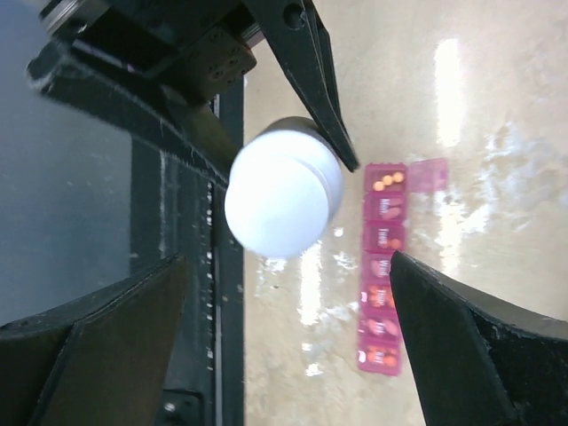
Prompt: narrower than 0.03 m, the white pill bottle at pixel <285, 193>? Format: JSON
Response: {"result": false}

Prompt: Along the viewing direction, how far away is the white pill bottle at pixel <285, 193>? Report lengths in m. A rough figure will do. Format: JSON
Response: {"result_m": 0.12}

